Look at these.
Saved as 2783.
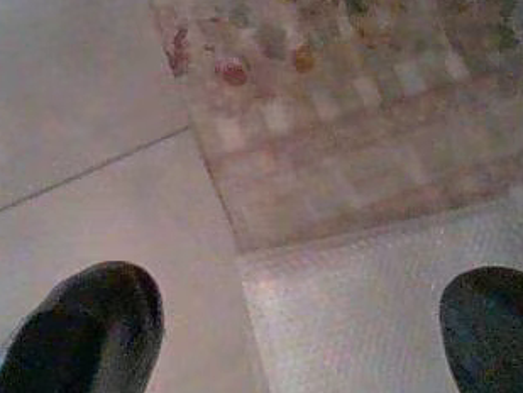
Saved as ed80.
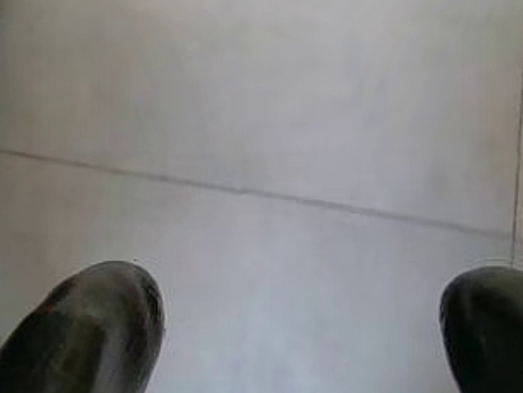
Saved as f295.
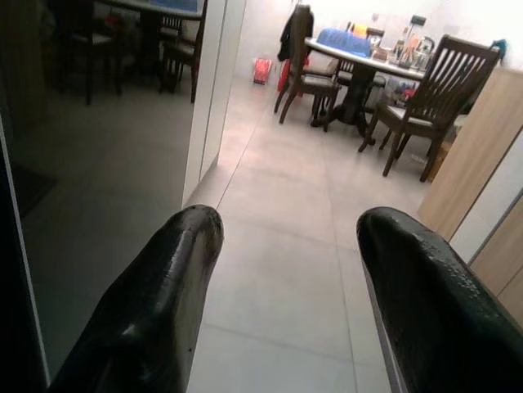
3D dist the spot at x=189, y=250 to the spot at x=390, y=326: 5 centimetres
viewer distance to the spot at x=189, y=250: 7 centimetres
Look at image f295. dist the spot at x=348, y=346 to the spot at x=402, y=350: 108 centimetres
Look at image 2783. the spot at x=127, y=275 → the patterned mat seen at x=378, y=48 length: 68 centimetres
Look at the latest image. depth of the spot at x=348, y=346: 102 centimetres
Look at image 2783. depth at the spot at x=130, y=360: 9 centimetres
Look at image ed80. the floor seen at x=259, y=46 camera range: 73 centimetres
